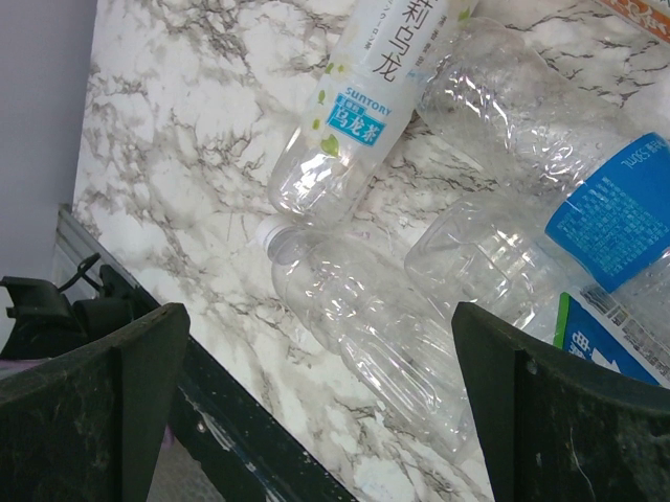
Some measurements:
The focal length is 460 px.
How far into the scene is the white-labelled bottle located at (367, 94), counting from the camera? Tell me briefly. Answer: Somewhere near 0.260 m.
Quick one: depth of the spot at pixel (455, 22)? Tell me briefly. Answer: Around 0.250 m.
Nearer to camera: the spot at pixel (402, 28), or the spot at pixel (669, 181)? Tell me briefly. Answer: The spot at pixel (669, 181).
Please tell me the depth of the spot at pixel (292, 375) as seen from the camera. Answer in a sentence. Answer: The depth is 0.394 m.
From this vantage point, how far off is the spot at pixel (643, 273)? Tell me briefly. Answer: Around 0.171 m.
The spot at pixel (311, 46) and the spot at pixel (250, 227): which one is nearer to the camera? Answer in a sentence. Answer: I'd say the spot at pixel (311, 46).
